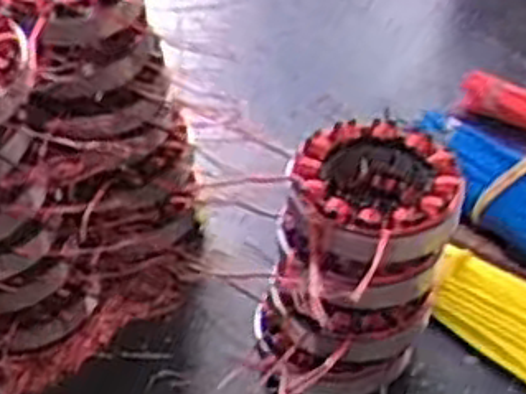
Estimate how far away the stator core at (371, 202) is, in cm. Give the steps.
Opposite edges: (287, 204), (463, 203)
Physical size ≈ 9.1 cm
Size in the image = √((463 − 287)² + (204 − 203)²) = 176 px
Focal length ≈ 1110 px
Depth = focal length × physical size / size in the image = 1110 × 9.1 / 176 = 57.4 cm
